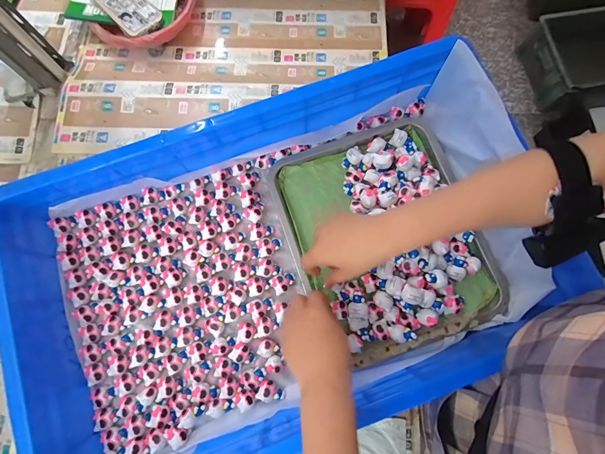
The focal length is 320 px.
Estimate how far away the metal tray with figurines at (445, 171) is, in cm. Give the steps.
Edges: (337, 140), (429, 344)
Real size ≈ 31.2 cm
Size in the image = √((429 - 337)² + (344 - 140)²) = 224 px
Depth = focal length · real size / size in the image = 320 · 31.2 / 224 = 44.6 cm
